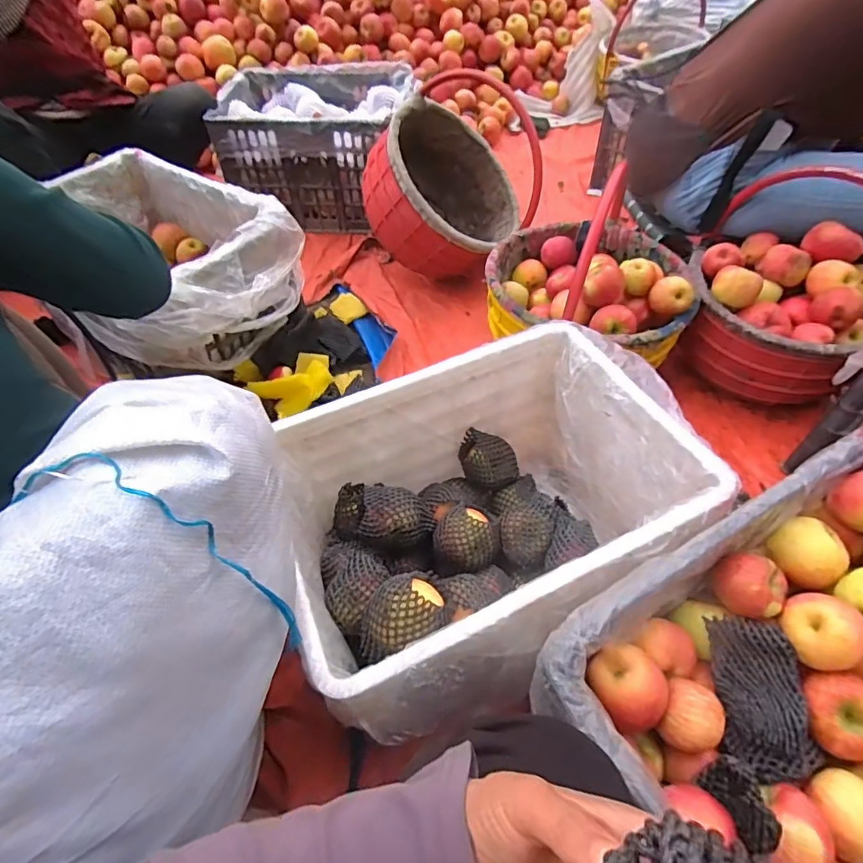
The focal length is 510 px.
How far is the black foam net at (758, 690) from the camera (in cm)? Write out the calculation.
Endpoints: (735, 616), (780, 783)
Actual size ~ 16.9 cm
Apparent size = sqrt((780 - 735)**2 + (783 - 616)**2) = 173 px
Depth = focal length * actual size / apparent size = 510 * 16.9 / 173 = 49.8 cm
